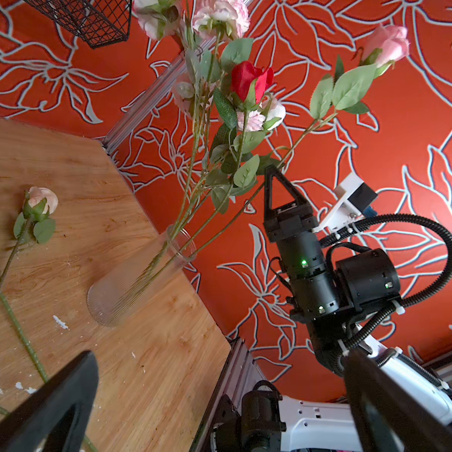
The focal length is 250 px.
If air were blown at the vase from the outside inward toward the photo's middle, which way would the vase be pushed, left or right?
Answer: right
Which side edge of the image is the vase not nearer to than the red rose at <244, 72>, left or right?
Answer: right
